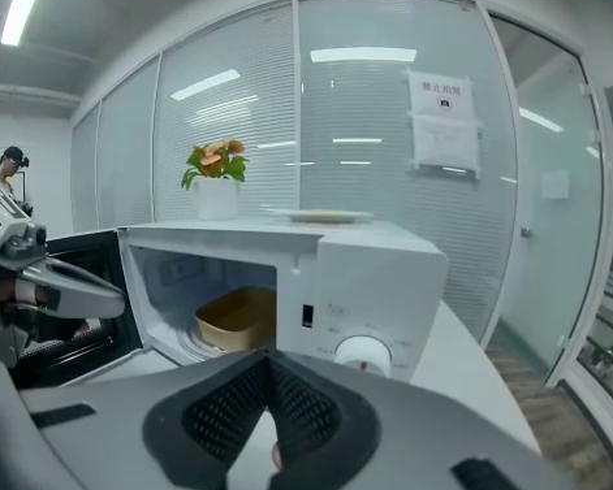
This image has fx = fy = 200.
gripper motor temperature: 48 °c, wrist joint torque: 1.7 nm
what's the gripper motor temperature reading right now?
the gripper motor is at 48 °c.

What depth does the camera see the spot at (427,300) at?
10.9 centimeters

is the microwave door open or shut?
the microwave door is open.

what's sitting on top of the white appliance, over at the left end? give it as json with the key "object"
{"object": "potted plant with orange flowers"}

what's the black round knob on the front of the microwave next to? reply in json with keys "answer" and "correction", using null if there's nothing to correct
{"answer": "it's on the control panel, to the right of the microwave's opening", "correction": "the knob is white, not black"}

